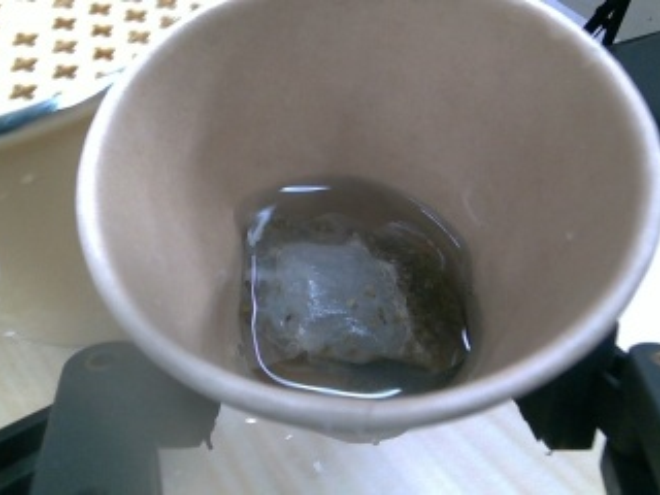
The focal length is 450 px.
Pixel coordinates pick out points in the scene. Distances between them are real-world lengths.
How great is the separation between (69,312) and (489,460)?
0.572ft

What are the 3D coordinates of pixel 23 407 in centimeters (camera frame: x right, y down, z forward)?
(-11.6, 6.1, 16.6)

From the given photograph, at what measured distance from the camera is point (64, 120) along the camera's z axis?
0.290 feet

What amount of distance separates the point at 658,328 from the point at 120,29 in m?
0.279

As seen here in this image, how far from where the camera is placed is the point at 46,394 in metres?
0.169

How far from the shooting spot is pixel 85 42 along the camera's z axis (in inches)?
4.97

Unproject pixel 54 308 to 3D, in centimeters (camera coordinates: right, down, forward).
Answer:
(-9.6, 2.1, 15.2)

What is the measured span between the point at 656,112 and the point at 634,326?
72.2 cm

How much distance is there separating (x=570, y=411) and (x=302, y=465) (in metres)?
0.127

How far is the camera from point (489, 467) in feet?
0.606

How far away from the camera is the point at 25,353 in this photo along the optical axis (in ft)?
0.577

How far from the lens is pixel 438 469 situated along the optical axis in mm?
181

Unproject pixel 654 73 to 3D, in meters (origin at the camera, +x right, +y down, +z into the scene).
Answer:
(0.601, -0.323, 0.842)

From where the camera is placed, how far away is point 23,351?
0.577 ft

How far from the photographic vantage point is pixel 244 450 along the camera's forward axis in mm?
171

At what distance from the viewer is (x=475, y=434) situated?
0.626ft

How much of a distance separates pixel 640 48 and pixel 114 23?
3.466 feet
